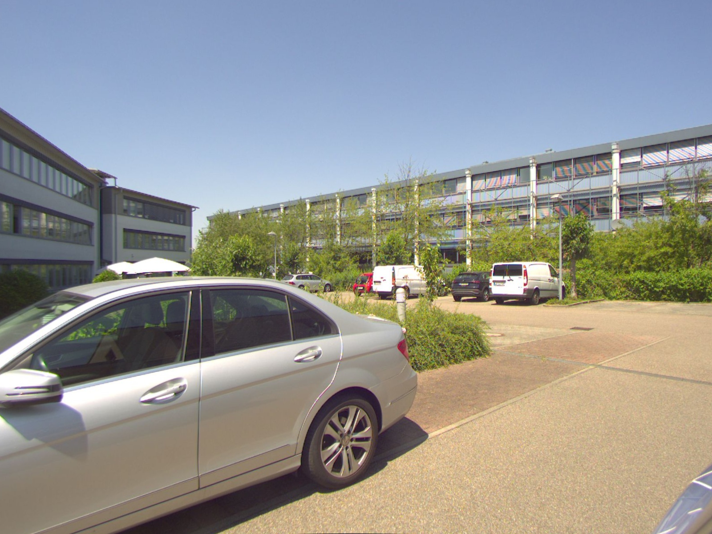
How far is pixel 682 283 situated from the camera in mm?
19265

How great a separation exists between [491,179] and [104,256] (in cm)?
3696

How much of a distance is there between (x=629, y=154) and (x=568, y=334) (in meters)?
26.5

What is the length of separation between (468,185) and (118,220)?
111ft

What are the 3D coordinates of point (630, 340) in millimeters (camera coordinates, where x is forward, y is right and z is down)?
(9607, 5925, 1525)

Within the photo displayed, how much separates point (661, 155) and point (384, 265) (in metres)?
20.8

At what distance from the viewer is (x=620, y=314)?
14629 millimetres

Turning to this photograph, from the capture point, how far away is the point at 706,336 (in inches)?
401

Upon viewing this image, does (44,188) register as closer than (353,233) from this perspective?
Yes

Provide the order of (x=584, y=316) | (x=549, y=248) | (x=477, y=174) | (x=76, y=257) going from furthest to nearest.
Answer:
(x=477, y=174), (x=76, y=257), (x=549, y=248), (x=584, y=316)

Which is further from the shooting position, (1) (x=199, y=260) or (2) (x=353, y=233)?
(2) (x=353, y=233)

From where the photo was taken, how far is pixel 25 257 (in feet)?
82.6

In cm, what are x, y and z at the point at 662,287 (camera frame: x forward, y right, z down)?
(1982, 1368, 89)

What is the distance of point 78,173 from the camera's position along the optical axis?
34240 mm

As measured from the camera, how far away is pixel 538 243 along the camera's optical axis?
93.6ft

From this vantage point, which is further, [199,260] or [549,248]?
[549,248]

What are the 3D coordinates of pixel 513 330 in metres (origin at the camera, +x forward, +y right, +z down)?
(11.41, 4.05, 1.57)

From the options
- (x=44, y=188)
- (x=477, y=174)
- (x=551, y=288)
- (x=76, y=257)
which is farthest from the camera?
(x=477, y=174)

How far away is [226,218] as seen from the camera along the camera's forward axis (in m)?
48.9

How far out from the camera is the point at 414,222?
128ft

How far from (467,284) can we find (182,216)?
44.0 m

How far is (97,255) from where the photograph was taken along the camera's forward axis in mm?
39385

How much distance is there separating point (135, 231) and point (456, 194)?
108ft
